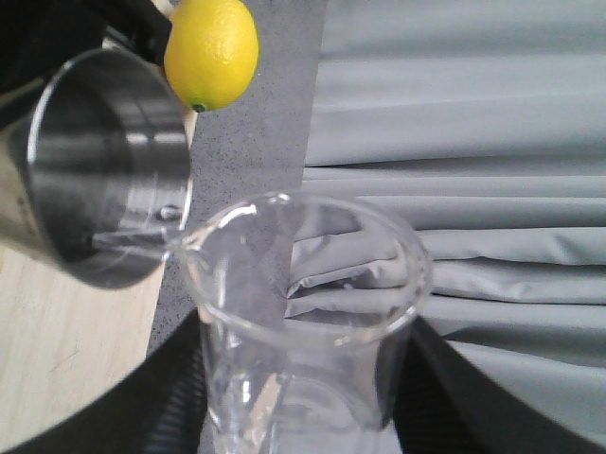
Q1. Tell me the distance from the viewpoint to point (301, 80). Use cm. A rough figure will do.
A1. 68 cm

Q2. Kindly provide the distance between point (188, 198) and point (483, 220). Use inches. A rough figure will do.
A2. 22 in

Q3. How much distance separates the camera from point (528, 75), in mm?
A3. 694 mm

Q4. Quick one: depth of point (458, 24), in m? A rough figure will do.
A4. 0.71 m

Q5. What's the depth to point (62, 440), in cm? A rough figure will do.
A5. 6 cm

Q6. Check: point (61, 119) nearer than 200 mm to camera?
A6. yes

